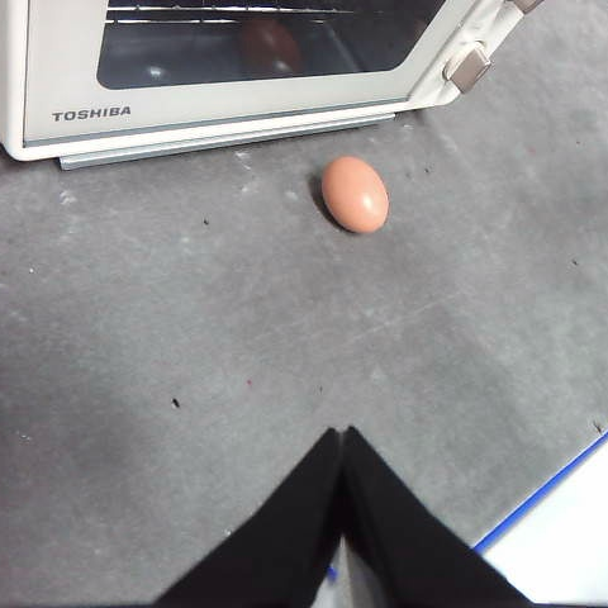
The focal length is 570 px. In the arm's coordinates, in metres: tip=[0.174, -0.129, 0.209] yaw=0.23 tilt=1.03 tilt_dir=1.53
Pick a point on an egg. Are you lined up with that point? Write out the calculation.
Egg: pixel (355, 194)
Spot straight below the gripper: (179, 590)
Gap right in the picture ~ 0.074 m
Gap up in the picture ~ 0.249 m
Picture right, in the arm's axes = (cos(yaw), sin(yaw)) = (cos(0.23), sin(0.23)) = (0.974, 0.228)
Picture up, in the arm's axes = (-sin(yaw), cos(yaw)) = (-0.228, 0.974)
Move = gap right * picture right + gap up * picture up = 0.074 * (0.974, 0.228) + 0.249 * (-0.228, 0.974) = (0.015, 0.259) m
Goal = tip + move = (0.174, -0.129) + (0.015, 0.259) = (0.189, 0.130) m
Distance to move = sqrt(0.015**2 + 0.259**2) = 0.259 m
Lined up (within 0.02 m)? 0.259 >= 0.02, so no
